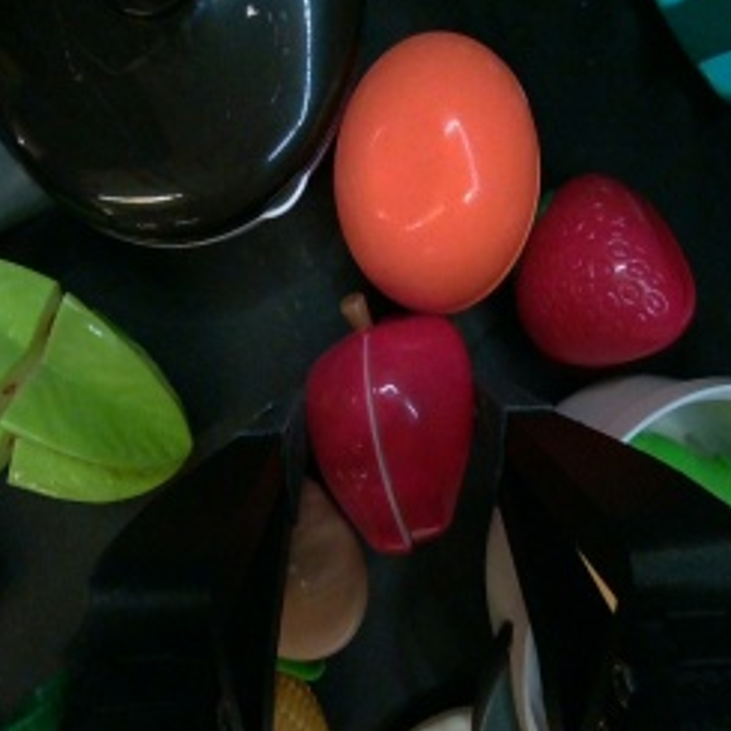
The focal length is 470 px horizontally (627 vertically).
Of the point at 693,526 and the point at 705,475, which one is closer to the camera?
the point at 693,526

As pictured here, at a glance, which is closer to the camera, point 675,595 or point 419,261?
point 675,595

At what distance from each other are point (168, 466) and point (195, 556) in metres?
0.083

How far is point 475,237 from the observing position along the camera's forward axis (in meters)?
0.120

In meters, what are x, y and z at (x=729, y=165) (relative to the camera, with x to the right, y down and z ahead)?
(0.136, -0.056, 0.173)

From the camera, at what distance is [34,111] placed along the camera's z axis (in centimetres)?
11.7

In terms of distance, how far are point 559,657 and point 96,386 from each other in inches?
5.30

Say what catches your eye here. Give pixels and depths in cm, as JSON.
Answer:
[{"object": "orange fruit", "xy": [437, 168], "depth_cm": 11.7}, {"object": "strawberry", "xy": [604, 270], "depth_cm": 13.3}, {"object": "apple", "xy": [392, 431], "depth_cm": 12.5}]

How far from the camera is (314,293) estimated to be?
0.167 metres

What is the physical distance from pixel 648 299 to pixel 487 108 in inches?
2.46

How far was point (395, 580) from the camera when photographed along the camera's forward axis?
179 mm

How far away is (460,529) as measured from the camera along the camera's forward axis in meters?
0.178

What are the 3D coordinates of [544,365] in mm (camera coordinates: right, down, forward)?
(67, 0, 174)

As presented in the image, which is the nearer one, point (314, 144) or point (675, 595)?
point (675, 595)

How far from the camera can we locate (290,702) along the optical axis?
0.539ft

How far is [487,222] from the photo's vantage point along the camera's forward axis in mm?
119

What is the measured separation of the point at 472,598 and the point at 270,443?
0.109 meters

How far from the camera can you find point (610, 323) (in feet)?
0.446
